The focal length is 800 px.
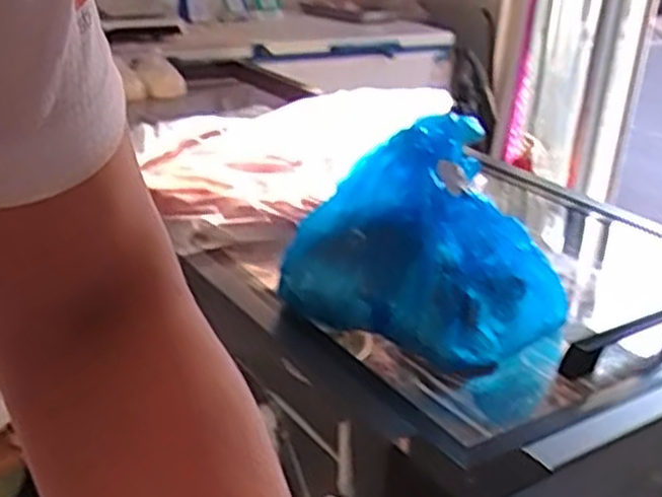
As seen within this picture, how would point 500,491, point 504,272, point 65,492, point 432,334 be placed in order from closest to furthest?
point 65,492
point 500,491
point 432,334
point 504,272

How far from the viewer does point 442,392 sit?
4.719ft

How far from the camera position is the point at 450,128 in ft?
3.493

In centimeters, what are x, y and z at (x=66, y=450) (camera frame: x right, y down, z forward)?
(-10.5, 8.0, 32.0)

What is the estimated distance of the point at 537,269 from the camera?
1038 mm

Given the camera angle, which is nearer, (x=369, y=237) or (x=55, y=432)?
(x=55, y=432)

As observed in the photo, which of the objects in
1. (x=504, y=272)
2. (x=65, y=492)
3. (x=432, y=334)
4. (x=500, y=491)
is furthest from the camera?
(x=504, y=272)

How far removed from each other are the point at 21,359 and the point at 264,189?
0.979 m

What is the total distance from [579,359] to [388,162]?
0.349m

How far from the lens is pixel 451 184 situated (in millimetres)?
1055

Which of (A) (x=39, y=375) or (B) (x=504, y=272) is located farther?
(B) (x=504, y=272)

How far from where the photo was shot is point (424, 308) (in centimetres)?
95.7

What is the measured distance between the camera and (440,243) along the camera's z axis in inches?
40.12

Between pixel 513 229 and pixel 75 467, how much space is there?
2.604 feet

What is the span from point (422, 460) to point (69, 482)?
1.803ft

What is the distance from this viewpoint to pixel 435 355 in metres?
0.951

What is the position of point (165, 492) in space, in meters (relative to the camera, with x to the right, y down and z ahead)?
(-0.062, 0.092, 0.302)

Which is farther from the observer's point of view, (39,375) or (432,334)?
(432,334)

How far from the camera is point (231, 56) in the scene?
9.218 ft

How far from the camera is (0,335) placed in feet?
1.092

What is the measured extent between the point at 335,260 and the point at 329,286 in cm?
3.7

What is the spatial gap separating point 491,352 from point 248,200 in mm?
469

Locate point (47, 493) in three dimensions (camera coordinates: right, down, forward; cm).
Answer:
(-11.5, 9.9, 32.6)
